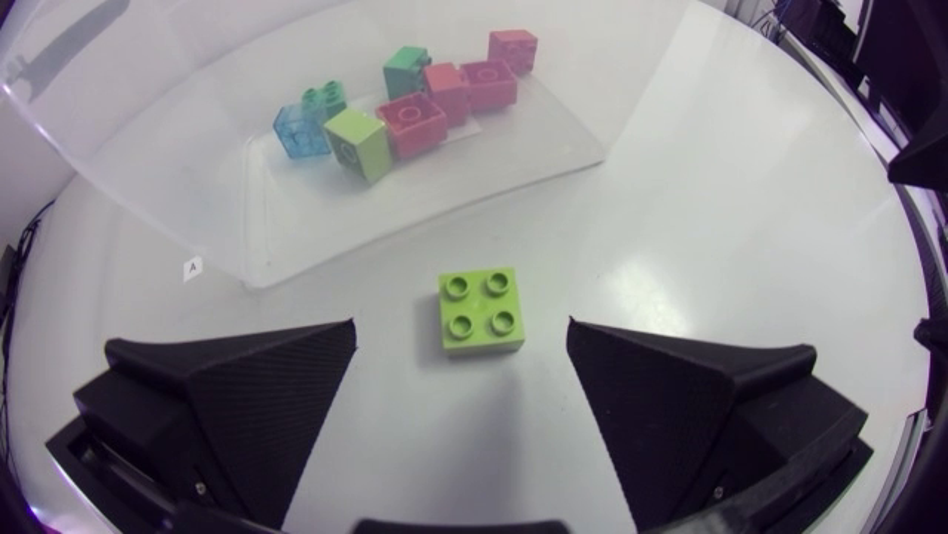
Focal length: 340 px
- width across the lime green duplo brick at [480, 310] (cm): 3.2
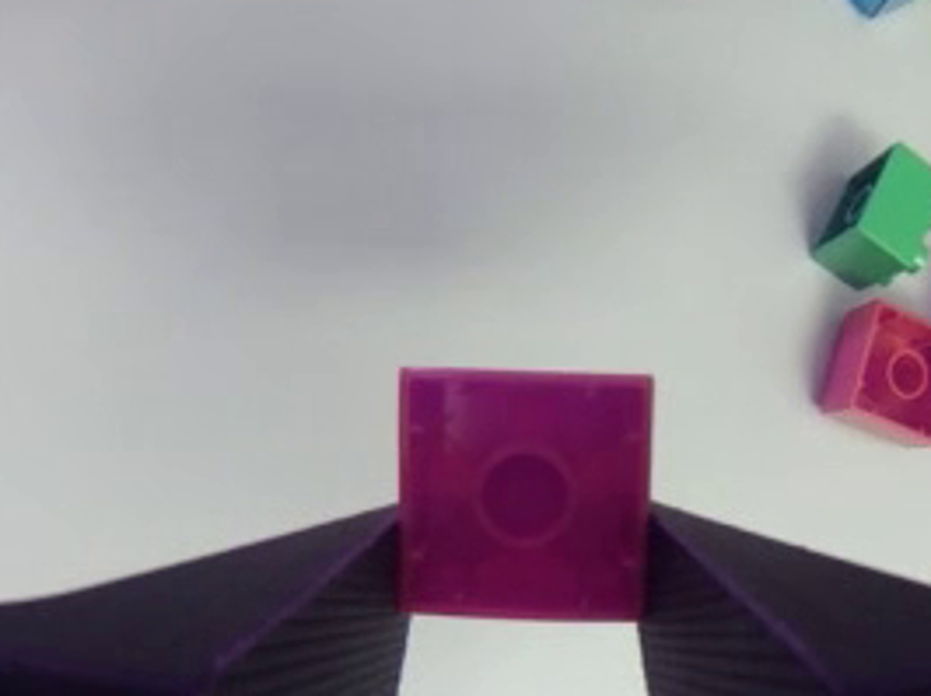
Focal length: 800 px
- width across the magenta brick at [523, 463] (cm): 3.1
